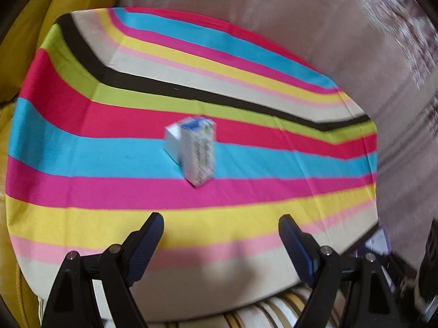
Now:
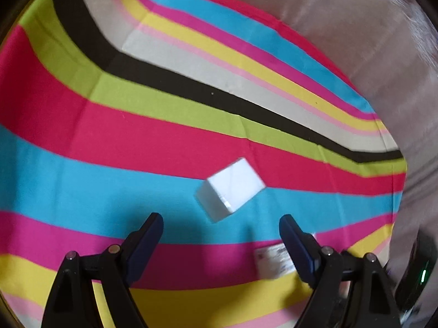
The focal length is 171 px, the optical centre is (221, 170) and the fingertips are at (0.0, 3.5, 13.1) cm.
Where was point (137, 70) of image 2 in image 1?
[122, 79]
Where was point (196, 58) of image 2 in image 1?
[161, 65]
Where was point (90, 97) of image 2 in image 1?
[92, 98]
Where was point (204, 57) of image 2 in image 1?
[168, 64]
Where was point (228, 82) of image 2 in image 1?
[187, 79]
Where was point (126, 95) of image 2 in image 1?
[116, 96]
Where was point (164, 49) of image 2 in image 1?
[138, 62]
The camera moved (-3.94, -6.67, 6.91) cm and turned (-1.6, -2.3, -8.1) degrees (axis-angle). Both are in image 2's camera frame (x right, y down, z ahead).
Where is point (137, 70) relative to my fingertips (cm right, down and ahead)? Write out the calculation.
Same point in image 1: (122, 79)
Lens distortion: too large to triangulate
Estimated depth ≈ 16.5 cm
Right of the camera ≈ -10.3 cm
Down from the camera ≈ -12.2 cm
Offset = (right, down, depth) − fingertips = (-10.3, -12.2, 16.5) − (0.0, 3.5, 13.1) = (-10.3, -15.7, 3.4) cm
Is that point where the fingertips would close? no
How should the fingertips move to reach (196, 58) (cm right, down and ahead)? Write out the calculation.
Same point in image 1: (161, 65)
Lens distortion: too large to triangulate
Estimated depth ≈ 22.3 cm
Right of the camera ≈ -4.0 cm
Down from the camera ≈ -17.4 cm
Offset = (right, down, depth) − fingertips = (-4.0, -17.4, 22.3) − (0.0, 3.5, 13.1) = (-4.0, -20.9, 9.2) cm
Is that point where the fingertips would close? no
